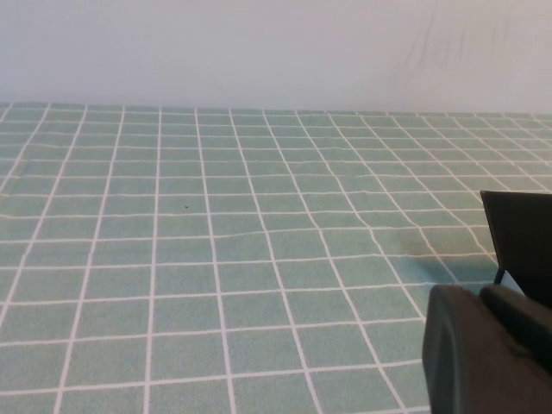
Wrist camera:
From the camera's point of view, which is nearer: the pale wall at pixel [259, 51] or the case lid at pixel [523, 229]? -> The case lid.
closer one? the spot at pixel [514, 57] / the spot at pixel [191, 284] -> The spot at pixel [191, 284].
depth from camera for the spot at pixel [451, 254]
Report lengths in millimeters. -> 454 mm.
I'm trying to tell which is farther from the camera, the spot at pixel [65, 232] or the spot at pixel [277, 40]. -> The spot at pixel [277, 40].
Estimate the distance between the camera and the spot at pixel [315, 80]. Report lengths in millimeters. -> 741 mm.
Let me know the depth of the spot at pixel [97, 247]. Report lengths in millimeters. -> 420 mm.
